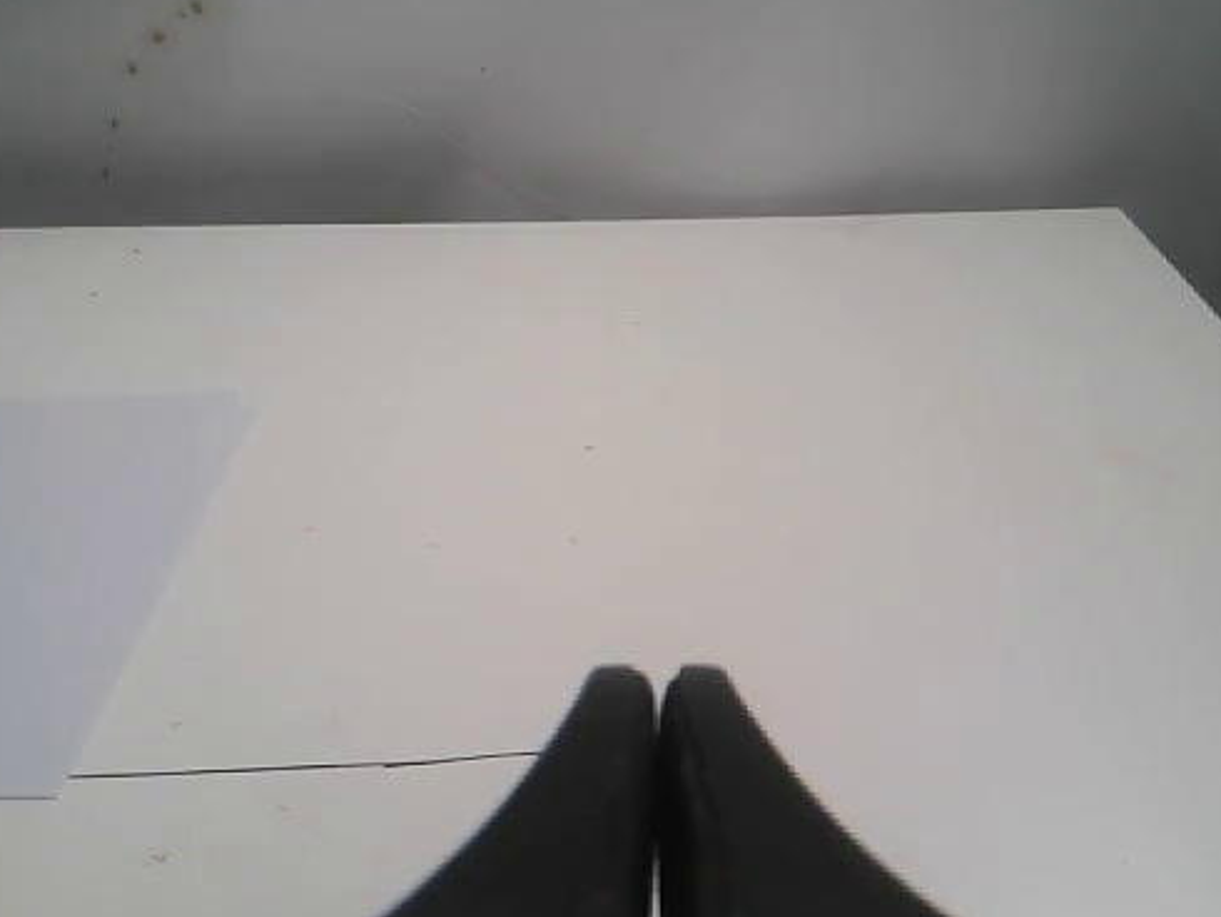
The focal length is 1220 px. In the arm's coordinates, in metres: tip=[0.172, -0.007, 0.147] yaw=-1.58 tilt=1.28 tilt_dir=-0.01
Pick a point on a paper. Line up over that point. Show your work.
Paper: at (18, 532)
Where the gripper would land: below the image
Gap right in the image ≈ -0.218 m
Gap up in the image ≈ 0.265 m
Image right, in the arm's axes = (cos(yaw), sin(yaw)) = (cos(-1.58), sin(-1.58)) = (-0.009, -1.000)
Image up, in the arm's axes = (-sin(yaw), cos(yaw)) = (1.000, -0.009)
Move = gap right · image right + gap up · image up = -0.218 · (-0.009, -1.000) + 0.265 · (1.000, -0.009) = (0.267, 0.216) m
Goal = tip + move = (0.172, -0.007) + (0.267, 0.216) = (0.439, 0.209) m
Length of the move = √(0.267² + 0.216²) = 0.343 m
Lined up to begin with (within 0.02 m)? 0.343 ≥ 0.02, so no
